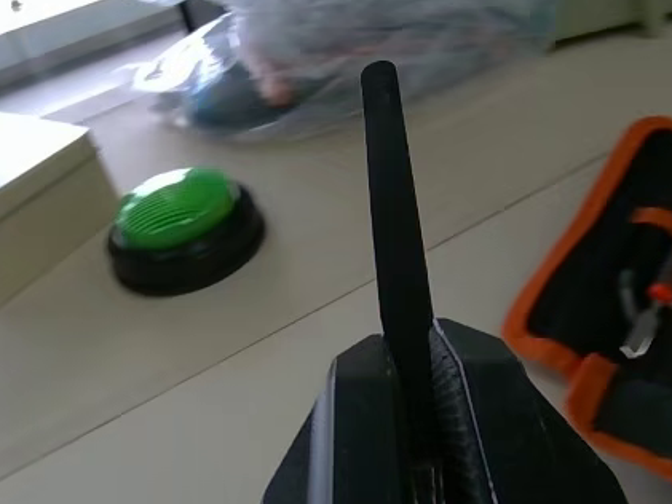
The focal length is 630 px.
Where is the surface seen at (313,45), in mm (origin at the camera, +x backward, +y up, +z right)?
(-379, 122, -13)

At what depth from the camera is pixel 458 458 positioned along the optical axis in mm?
71

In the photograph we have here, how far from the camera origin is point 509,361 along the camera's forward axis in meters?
0.076

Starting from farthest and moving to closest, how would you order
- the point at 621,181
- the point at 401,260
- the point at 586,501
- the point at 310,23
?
the point at 310,23, the point at 621,181, the point at 401,260, the point at 586,501

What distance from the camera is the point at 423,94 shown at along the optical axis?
0.397 metres

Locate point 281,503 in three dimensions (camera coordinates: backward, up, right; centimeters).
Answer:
(-6.4, -2.6, -0.6)

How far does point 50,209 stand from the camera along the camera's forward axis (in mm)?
336

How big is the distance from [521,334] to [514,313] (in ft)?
0.041

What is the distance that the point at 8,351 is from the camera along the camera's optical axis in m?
0.309

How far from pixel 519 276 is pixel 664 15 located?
10.82 inches

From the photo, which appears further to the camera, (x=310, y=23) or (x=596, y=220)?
(x=310, y=23)

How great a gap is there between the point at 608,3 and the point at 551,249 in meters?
0.211

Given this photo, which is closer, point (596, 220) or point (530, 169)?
point (596, 220)

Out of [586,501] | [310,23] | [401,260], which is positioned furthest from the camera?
[310,23]

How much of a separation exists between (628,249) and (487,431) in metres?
0.208

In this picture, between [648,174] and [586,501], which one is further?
[648,174]

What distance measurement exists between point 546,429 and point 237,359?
215 mm

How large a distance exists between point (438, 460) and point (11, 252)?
0.990 ft

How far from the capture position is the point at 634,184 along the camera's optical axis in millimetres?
269

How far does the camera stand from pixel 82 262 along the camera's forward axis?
354 millimetres

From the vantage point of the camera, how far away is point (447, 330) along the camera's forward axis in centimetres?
8.9

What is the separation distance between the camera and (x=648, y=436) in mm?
187

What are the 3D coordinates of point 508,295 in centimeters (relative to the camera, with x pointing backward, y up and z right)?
(-26.4, -1.9, 7.3)
